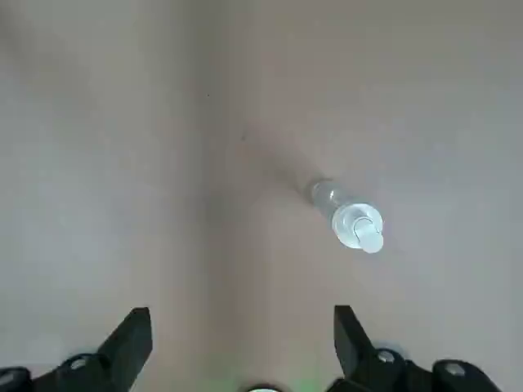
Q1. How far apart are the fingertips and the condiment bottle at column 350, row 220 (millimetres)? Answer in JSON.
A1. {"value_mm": 266}

